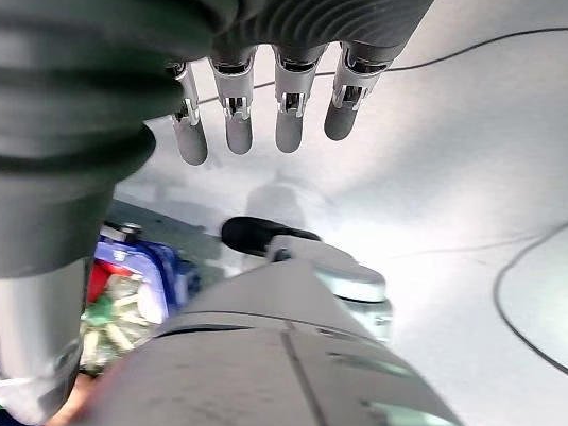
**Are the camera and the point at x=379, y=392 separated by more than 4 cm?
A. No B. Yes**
B. Yes

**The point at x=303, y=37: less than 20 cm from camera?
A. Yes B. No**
A. Yes

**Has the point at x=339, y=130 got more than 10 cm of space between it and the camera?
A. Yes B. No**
A. Yes

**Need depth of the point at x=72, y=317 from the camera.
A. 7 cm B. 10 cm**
A. 7 cm

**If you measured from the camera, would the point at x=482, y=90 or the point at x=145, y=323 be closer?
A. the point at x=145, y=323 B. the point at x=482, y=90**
A. the point at x=145, y=323

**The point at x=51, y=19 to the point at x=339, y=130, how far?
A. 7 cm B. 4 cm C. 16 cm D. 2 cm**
C. 16 cm

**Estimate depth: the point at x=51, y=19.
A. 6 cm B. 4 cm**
B. 4 cm

